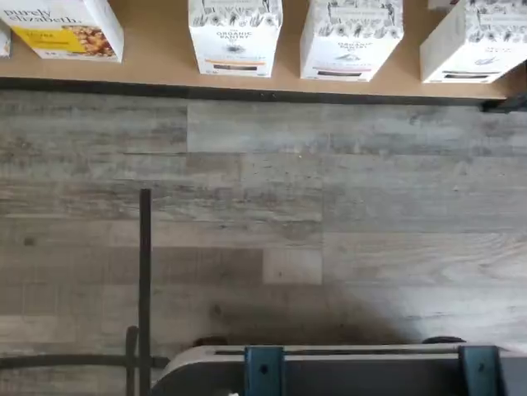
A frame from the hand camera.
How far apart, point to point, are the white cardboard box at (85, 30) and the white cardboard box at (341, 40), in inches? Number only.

14.4

